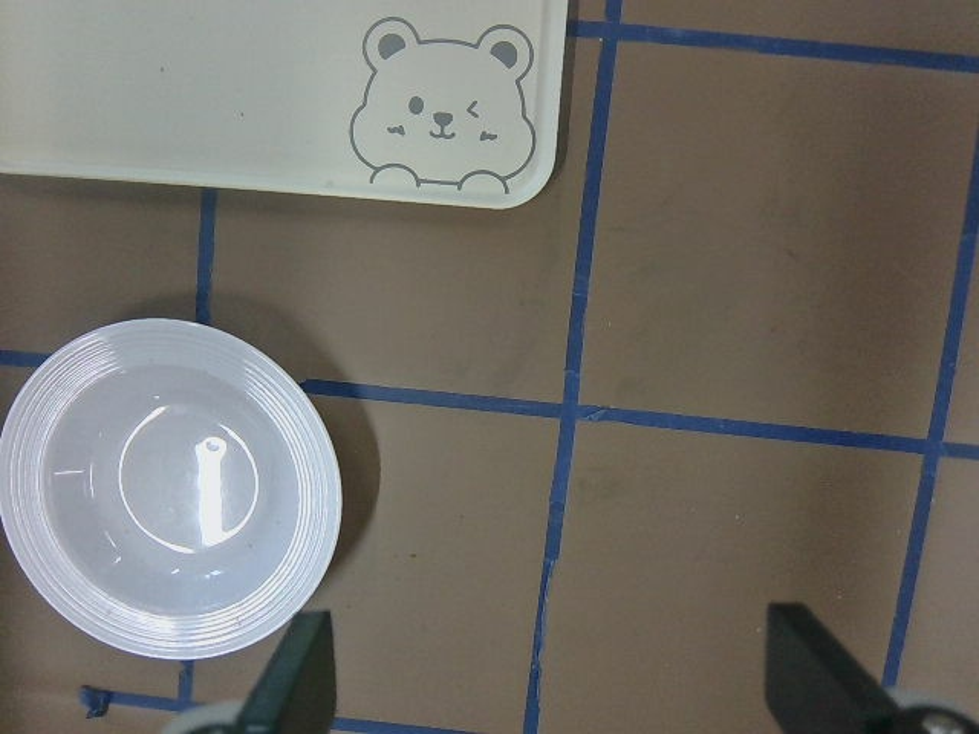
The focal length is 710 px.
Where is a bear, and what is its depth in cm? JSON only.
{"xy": [439, 118], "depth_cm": 44.6}
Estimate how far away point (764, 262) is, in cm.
45.3
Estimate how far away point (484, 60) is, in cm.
44.0
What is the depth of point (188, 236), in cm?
46.2
